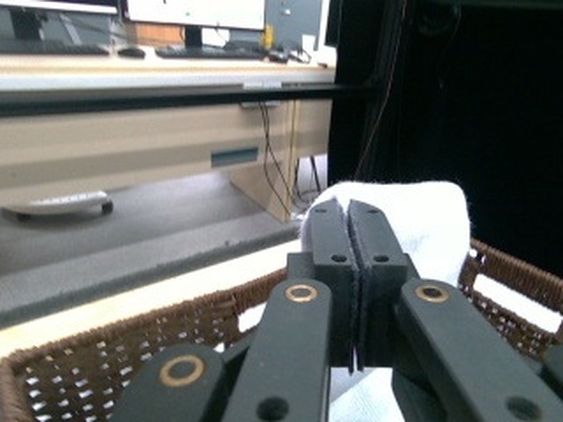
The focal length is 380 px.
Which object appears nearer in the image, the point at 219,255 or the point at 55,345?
the point at 55,345

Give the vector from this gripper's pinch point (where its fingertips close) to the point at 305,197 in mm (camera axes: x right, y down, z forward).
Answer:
(111, -77, 1886)

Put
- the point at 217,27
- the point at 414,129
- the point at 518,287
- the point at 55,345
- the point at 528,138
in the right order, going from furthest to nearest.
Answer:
the point at 217,27, the point at 414,129, the point at 528,138, the point at 518,287, the point at 55,345

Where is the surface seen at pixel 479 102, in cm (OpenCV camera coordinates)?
(67.8, -37.1, 126.5)

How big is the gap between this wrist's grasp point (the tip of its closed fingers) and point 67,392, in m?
0.231

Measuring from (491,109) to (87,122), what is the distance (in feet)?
4.395

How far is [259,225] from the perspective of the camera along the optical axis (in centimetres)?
187.9

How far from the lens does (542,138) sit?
3.662 feet

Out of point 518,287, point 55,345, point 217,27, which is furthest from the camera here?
point 217,27

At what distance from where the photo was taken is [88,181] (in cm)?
136.6

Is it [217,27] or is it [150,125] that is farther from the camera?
[217,27]

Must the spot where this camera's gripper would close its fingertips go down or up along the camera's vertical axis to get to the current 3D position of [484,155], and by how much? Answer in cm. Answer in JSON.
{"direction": "up", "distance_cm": 20.1}

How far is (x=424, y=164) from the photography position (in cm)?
151.0

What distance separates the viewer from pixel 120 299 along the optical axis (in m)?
0.474

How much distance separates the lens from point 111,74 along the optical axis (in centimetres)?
119.8

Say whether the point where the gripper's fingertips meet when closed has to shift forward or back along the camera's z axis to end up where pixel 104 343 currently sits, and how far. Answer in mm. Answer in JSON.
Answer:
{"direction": "forward", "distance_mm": 141}

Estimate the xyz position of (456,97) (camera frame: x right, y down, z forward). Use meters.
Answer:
(0.629, -0.408, 1.332)

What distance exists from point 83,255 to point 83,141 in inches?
20.61

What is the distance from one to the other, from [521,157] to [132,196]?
1.804 metres

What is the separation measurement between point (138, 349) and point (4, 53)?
137.6 centimetres

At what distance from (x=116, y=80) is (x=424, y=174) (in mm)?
1164

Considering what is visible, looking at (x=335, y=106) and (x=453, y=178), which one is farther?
(x=335, y=106)

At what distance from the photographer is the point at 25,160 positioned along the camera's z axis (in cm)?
123.3

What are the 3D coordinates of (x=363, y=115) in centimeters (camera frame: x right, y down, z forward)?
(34.5, -40.2, 158.4)

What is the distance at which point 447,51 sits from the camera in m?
1.324

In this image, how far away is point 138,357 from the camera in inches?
10.68

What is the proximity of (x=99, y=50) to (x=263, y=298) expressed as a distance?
59.39 inches
